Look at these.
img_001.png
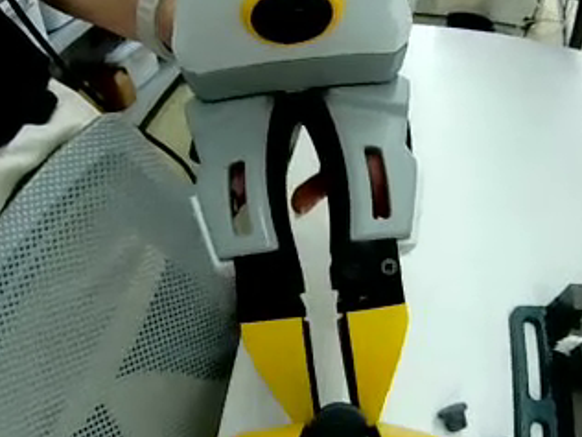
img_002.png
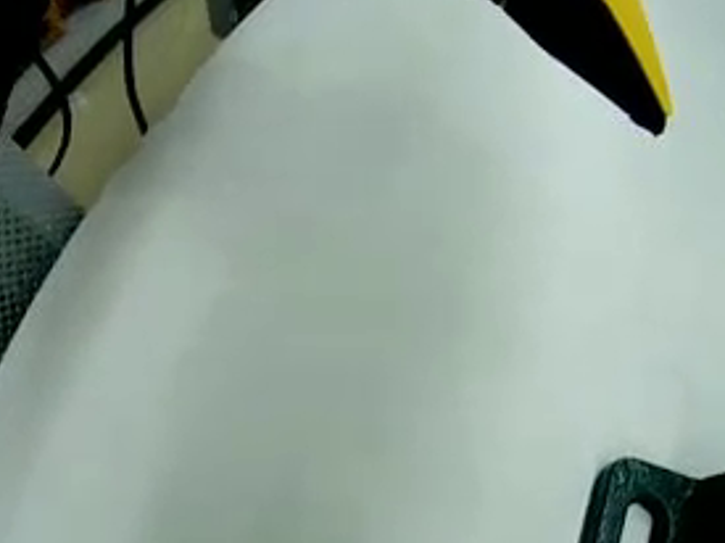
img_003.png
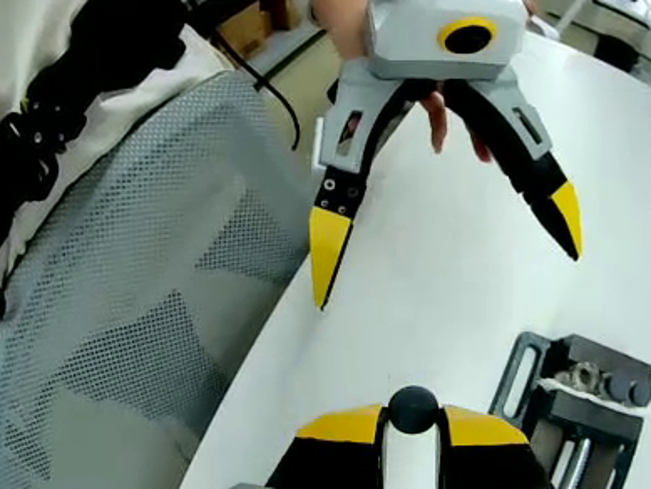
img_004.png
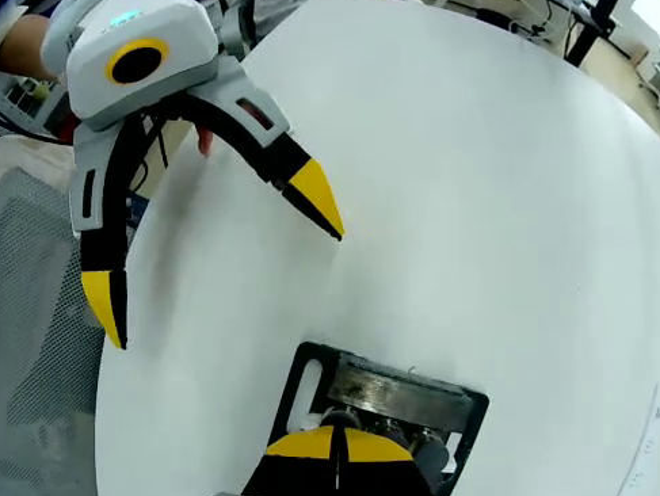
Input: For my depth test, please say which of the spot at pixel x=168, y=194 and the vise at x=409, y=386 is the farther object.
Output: The spot at pixel x=168, y=194
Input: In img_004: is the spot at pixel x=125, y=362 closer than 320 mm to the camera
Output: Yep
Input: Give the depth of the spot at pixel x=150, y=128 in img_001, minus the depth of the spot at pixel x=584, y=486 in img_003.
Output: 1743 mm
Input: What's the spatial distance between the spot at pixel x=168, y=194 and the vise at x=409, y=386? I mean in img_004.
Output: 253 mm
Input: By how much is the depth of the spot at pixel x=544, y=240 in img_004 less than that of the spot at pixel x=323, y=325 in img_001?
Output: 64 mm
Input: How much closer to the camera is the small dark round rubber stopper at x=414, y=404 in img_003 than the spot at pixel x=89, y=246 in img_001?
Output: 101 mm
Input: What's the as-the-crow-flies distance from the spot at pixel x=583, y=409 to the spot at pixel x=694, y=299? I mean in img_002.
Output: 64 mm
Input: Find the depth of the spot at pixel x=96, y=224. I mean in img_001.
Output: 220 mm
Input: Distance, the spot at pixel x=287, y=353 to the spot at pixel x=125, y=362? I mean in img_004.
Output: 158 mm
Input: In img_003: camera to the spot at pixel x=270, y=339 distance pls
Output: 277 mm
